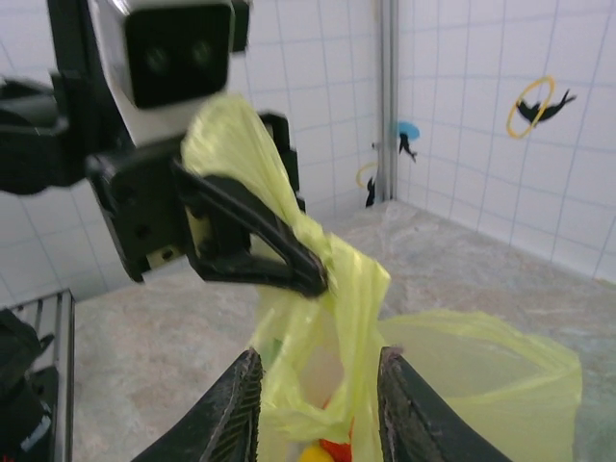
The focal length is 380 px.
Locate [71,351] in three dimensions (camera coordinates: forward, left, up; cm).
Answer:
(54.3, 35.0, -17.5)

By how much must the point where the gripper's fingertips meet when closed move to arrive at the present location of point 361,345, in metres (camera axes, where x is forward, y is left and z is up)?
(0.024, -0.014, -0.001)

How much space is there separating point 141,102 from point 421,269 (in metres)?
0.574

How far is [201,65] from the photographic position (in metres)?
0.146

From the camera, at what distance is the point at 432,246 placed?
2.328 feet

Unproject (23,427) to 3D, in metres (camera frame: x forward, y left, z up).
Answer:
(0.386, 0.298, -0.203)

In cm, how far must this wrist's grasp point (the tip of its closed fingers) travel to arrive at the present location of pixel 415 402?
3.4

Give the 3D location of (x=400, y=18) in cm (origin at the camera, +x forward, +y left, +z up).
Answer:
(79.3, -18.9, 45.2)

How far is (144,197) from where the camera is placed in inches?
6.23

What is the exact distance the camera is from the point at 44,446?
1.292 ft

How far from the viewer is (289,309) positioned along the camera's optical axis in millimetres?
157

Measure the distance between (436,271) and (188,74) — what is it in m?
0.568

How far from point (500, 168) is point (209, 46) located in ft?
2.218

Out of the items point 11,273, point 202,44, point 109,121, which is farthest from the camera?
point 11,273

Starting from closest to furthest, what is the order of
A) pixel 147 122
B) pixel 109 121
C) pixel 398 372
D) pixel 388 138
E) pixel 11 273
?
pixel 398 372
pixel 147 122
pixel 109 121
pixel 11 273
pixel 388 138

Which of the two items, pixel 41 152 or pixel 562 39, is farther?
pixel 562 39

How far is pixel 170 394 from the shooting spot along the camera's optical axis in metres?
0.450

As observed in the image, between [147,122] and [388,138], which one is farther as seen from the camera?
[388,138]

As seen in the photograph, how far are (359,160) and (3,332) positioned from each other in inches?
29.35

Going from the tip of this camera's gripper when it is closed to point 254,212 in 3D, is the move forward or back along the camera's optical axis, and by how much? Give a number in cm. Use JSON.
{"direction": "forward", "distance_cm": 4.8}

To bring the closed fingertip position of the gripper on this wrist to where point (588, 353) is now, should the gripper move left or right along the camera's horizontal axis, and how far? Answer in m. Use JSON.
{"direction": "right", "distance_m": 0.331}

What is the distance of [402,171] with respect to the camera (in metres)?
0.931

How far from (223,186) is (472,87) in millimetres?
689

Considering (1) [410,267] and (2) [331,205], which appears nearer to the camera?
(1) [410,267]

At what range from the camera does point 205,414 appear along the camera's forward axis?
0.063 metres

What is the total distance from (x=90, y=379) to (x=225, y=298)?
215mm

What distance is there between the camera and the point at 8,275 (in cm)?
62.2
